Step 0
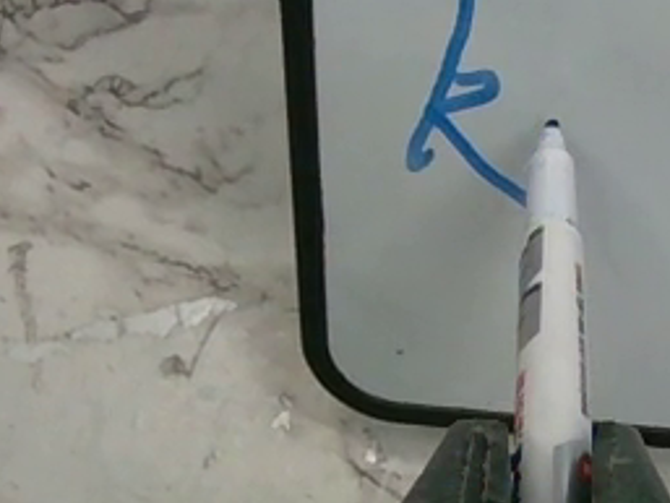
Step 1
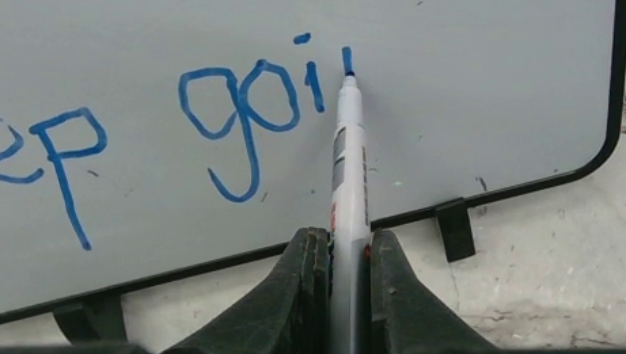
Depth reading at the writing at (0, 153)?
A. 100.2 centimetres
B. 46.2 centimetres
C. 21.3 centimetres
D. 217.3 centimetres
C. 21.3 centimetres
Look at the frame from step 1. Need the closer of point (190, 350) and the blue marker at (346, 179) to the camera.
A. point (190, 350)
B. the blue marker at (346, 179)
A. point (190, 350)
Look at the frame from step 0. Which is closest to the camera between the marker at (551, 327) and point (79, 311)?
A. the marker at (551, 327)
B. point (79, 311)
A. the marker at (551, 327)
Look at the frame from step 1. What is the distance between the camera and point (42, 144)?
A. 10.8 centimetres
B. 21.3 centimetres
B. 21.3 centimetres
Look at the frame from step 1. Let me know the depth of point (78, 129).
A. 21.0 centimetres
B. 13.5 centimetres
A. 21.0 centimetres
